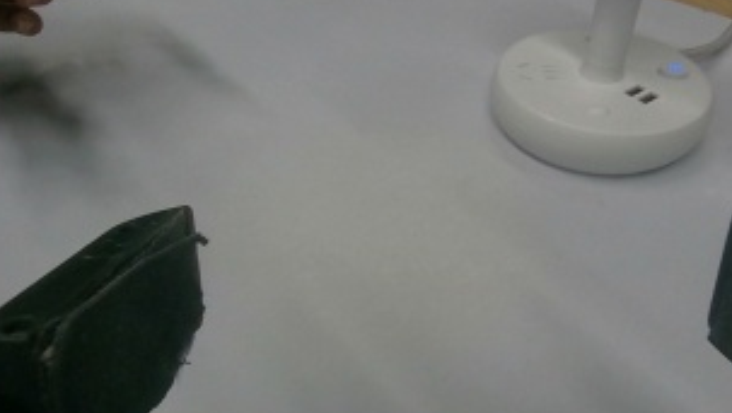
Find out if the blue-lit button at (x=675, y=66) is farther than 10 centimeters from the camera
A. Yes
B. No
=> A.
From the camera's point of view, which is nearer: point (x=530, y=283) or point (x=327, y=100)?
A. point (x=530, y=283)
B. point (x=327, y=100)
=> A.
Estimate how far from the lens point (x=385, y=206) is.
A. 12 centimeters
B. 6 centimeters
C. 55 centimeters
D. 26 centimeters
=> D.
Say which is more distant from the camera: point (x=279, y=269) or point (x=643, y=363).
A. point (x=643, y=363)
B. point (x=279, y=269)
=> B.
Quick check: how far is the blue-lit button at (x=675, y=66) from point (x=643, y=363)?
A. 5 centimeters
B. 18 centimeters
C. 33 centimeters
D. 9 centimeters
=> B.
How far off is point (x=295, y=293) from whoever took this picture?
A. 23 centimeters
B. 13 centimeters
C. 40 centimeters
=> A.
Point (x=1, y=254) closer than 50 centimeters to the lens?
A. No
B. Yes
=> B.
